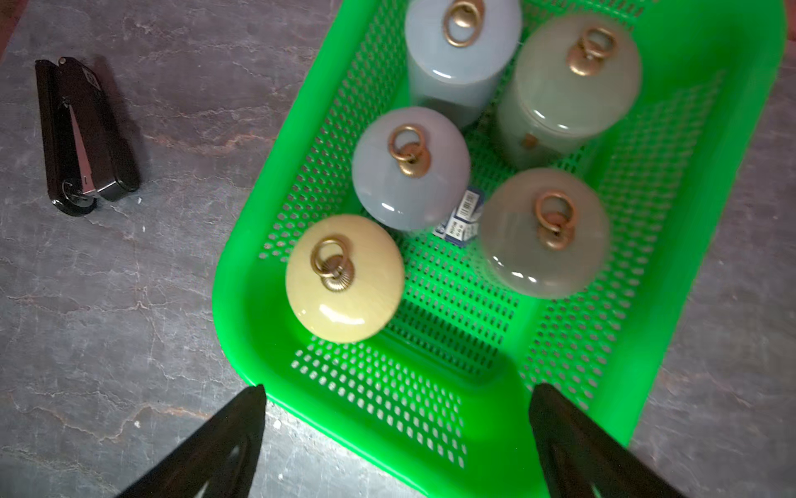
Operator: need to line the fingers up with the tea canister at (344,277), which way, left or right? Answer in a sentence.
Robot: From the hand's current position, the tea canister at (344,277) is to the left.
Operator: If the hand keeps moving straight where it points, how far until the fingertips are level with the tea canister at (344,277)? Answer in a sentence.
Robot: Along the tool axis, the tea canister at (344,277) sits beyond the tool tip by 8.4 cm.
